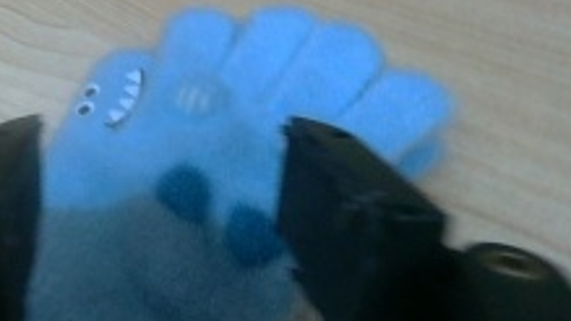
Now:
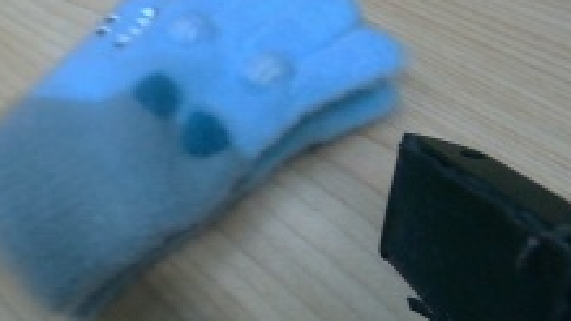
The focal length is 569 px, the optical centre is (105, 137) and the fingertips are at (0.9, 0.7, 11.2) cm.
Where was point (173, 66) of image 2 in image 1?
[192, 148]
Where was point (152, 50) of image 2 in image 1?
[158, 129]
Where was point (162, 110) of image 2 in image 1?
[197, 213]
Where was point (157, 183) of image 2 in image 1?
[220, 315]
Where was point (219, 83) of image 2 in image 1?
[252, 163]
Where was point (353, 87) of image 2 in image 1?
[411, 144]
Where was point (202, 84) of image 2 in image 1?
[233, 167]
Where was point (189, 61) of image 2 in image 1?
[209, 138]
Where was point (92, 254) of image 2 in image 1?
out of view
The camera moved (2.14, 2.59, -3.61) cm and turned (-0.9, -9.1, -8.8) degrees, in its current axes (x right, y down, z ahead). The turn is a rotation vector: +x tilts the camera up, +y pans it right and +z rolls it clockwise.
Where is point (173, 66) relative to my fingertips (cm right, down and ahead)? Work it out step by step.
In image 1: (192, 148)
Lens distortion: small
Corrected for the turn = (192, 148) rotated by (0.9, 9.1, 8.8) degrees = (285, 160)
Parallax in x = 285 − 173 = 112 px
Pixels from centre = 285 − 105 = 180 px
Depth = (focal length × move right − pixels from centre × move ahead) / parallax = (569 × 2.14 − 180 × (-3.61)) / 112 = (1217.66 − (-649.8)) / 112 = 1867.46 / 112 = 16.7 cm
Right of the camera = (x − centre x) × depth / focal length = (173 − 105) × 16.7 / 569 = 2.0 cm
Down from the camera = (y − centre y) × depth / focal length = (66 − 137) × 16.7 / 569 = -2.1 cm
Offset = (right, down, depth) − fingertips = (2.0, -2.1, 16.7) − (0.9, 0.7, 11.2) = (1.1, -2.8, 5.5) cm
Is that point where the fingertips would close? no
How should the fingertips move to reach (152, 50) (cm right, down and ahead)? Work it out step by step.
In image 1: (158, 129)
Lens distortion: small
Corrected for the turn = (158, 129) rotated by (0.9, 9.1, 8.8) degrees = (252, 135)
Parallax in x = 252 − 152 = 100 px
Pixels from centre = 252 − 105 = 147 px
Depth = (focal length × move right − pixels from centre × move ahead) / parallax = (569 × 2.14 − 147 × (-3.61)) / 100 = (1217.66 − (-530.67)) / 100 = 1748.33 / 100 = 17.5 cm
Right of the camera = (x − centre x) × depth / focal length = (152 − 105) × 17.5 / 569 = 1.4 cm
Down from the camera = (y − centre y) × depth / focal length = (50 − 137) × 17.5 / 569 = -2.7 cm
Offset = (right, down, depth) − fingertips = (1.4, -2.7, 17.5) − (0.9, 0.7, 11.2) = (0.5, -3.4, 6.3) cm
Is that point where the fingertips would close? no
